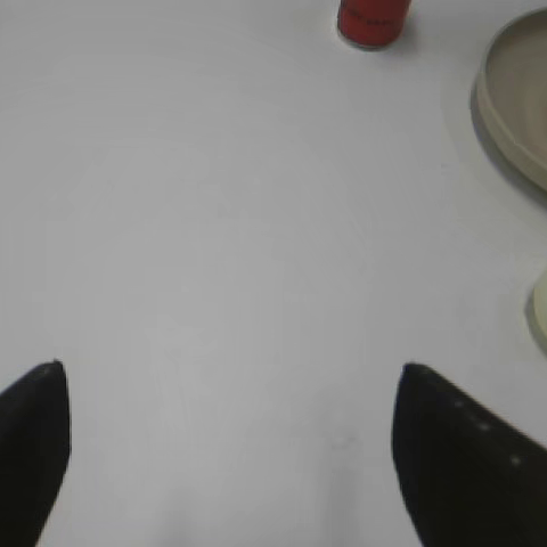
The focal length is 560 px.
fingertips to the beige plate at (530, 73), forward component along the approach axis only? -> approximately 350 millimeters
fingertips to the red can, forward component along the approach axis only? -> approximately 374 millimeters
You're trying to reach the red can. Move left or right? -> right
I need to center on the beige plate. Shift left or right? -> right
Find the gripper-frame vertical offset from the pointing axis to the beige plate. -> up: 54 millimeters
